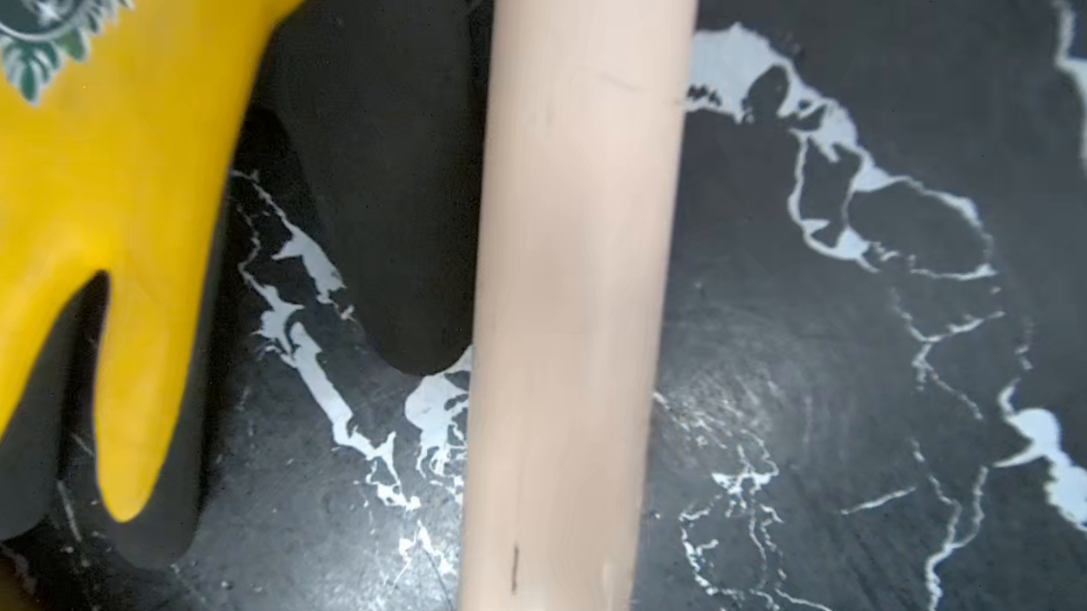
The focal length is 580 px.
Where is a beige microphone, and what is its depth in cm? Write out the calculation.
Location: (572, 256)
Edge pixels: (474, 317), (660, 332)
Size in the image = sqrt((660 - 474)^2 + (332 - 317)^2) = 187 px
Actual size ≈ 3.1 cm
Depth = focal length * actual size / size in the image = 580 * 3.1 / 187 = 9.6 cm
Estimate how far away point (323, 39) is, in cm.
10.2
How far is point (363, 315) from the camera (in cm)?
11.6
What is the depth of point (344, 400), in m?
0.14
